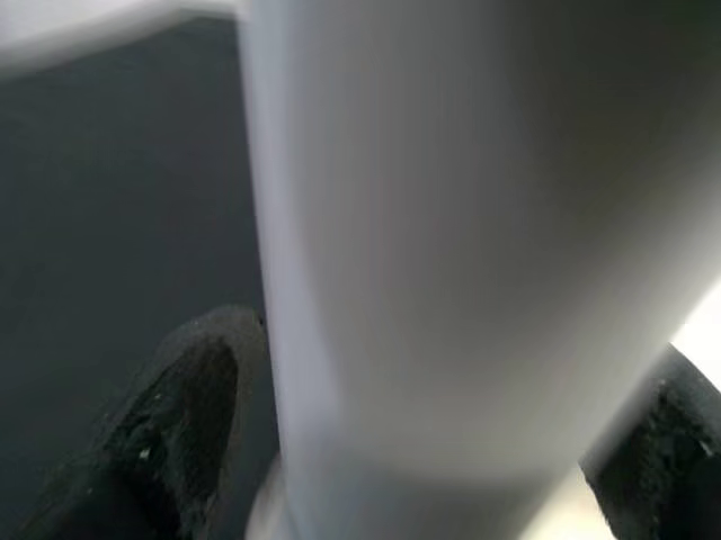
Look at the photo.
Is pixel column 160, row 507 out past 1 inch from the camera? yes
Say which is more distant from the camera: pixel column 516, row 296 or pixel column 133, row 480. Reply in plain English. My answer is pixel column 516, row 296.
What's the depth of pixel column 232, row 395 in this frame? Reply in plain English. The depth is 3.2 inches.
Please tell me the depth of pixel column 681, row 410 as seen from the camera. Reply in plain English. 2.7 inches.
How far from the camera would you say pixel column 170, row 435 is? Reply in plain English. It's about 2.6 inches away.
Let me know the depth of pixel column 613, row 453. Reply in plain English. That's 2.8 inches.
